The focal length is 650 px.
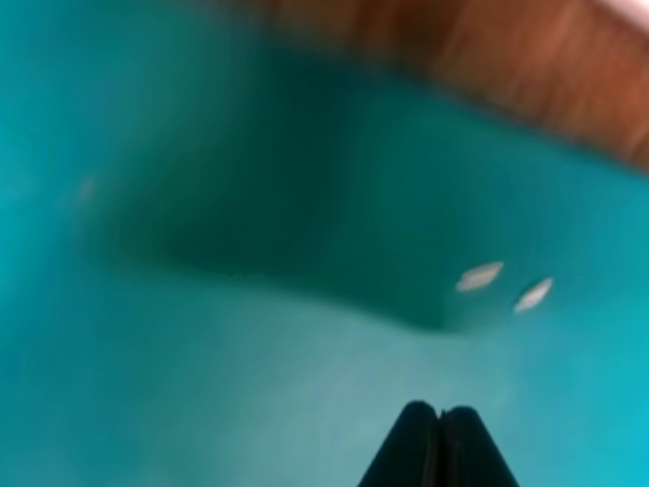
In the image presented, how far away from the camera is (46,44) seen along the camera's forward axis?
102mm

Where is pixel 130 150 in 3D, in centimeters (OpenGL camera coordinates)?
(-2.9, 1.5, -10.7)

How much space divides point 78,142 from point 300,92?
35mm

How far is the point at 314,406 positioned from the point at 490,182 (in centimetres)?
5.1

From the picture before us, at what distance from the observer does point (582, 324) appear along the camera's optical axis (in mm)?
110

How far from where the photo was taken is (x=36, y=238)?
0.114m

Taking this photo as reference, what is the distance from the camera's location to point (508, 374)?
0.115 m

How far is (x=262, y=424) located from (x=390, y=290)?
35mm

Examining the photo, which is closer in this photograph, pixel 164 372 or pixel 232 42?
pixel 232 42

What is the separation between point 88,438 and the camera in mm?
127

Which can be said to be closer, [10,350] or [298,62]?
[298,62]

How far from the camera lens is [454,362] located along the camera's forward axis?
4.53 inches

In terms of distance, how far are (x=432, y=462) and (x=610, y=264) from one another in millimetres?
51

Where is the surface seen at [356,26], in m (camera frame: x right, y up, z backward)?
(0.005, 0.032, -0.096)

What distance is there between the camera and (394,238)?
10.8 cm

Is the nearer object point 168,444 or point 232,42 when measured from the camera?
point 232,42

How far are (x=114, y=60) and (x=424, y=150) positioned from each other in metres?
0.049

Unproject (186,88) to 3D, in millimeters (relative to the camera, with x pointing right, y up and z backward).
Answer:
(-20, 24, -103)

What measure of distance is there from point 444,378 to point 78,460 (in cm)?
6.8

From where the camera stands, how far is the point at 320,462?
12.5 centimetres

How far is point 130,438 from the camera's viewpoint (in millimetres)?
126
